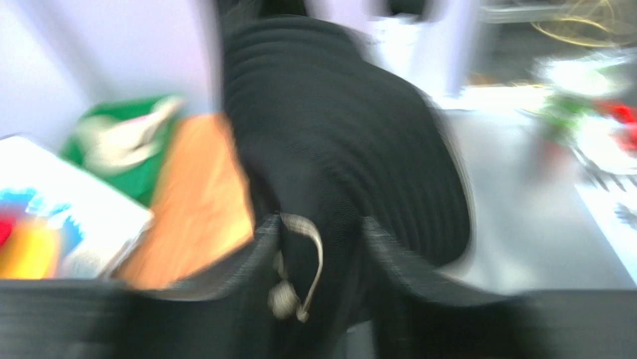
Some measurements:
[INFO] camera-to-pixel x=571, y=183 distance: 0.651 m
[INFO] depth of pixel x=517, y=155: 0.713 m
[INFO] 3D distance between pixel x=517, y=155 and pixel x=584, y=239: 0.218 m
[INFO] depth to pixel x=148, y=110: 0.923 m
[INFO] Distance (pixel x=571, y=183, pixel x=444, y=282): 0.743 m
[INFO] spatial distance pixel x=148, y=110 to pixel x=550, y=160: 1.035 m
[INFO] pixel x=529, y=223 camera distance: 0.601 m
